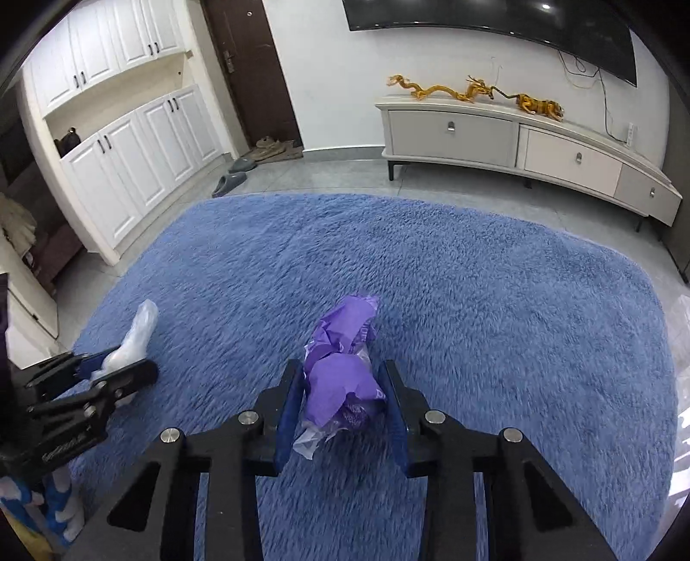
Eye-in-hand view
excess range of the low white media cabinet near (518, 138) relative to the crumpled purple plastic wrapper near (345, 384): 0.71 meters
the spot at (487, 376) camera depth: 0.11 meters
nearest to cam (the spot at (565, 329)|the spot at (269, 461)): The spot at (269, 461)
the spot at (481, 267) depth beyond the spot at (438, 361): 0.03 meters
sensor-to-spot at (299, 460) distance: 0.11 meters
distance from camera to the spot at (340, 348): 0.11 meters
